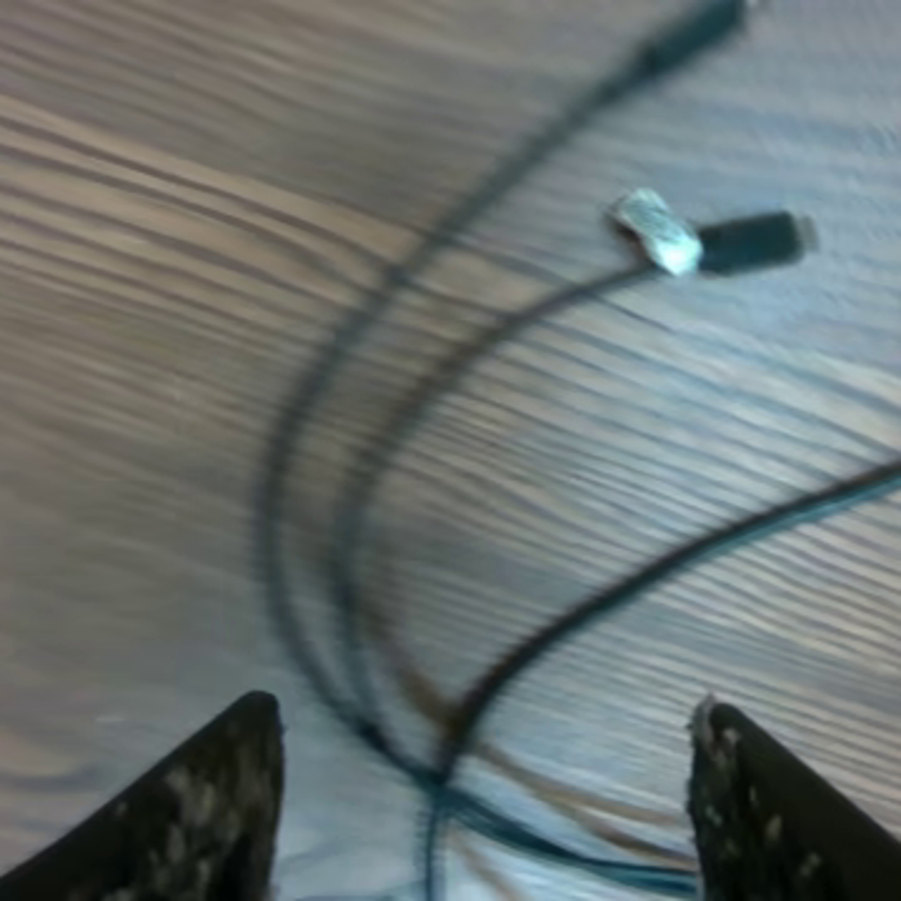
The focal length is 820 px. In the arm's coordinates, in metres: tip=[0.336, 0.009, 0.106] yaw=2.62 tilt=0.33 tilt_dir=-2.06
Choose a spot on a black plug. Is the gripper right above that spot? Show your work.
Black plug: pixel (759, 241)
Spot straight below the gripper: (498, 530)
Gap right in the image ≈ 0.063 m
Gap up in the image ≈ 0.072 m
Image right, in the arm's axes = (cos(yaw), sin(yaw)) = (cos(2.62), sin(2.62)) = (-0.867, 0.498)
Image up, in the arm's axes = (-sin(yaw), cos(yaw)) = (-0.498, -0.867)
Move = gap right × image right + gap up × image up = 0.063 × (-0.867, 0.498) + 0.072 × (-0.498, -0.867) = (-0.090, -0.031) m
Goal = tip + move = (0.336, 0.009) + (-0.090, -0.031) = (0.246, -0.022) m
Distance to move = √((-0.090)² + (-0.031)²) = 0.095 m
Lined up (within 0.02 m)? 0.095 ≥ 0.02, so no
